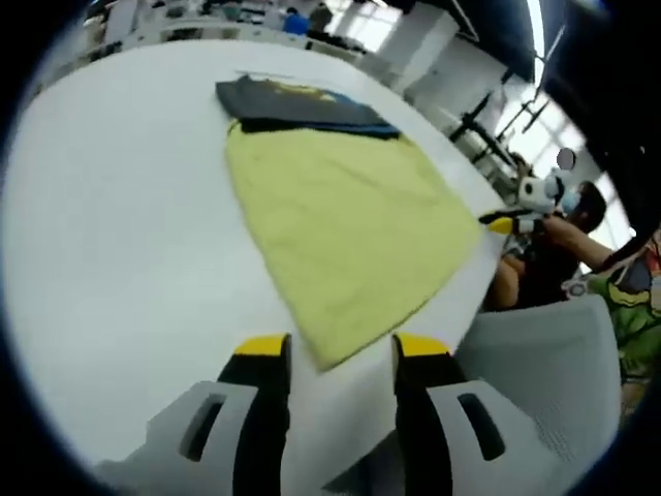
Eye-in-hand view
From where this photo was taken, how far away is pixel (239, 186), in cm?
16.7 centimetres
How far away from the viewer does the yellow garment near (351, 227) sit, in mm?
197 millimetres
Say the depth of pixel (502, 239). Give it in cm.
39.9 centimetres
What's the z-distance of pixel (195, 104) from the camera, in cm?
20.5 centimetres
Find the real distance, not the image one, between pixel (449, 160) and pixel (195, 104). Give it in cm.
58.1 centimetres
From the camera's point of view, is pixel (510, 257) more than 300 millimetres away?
Yes
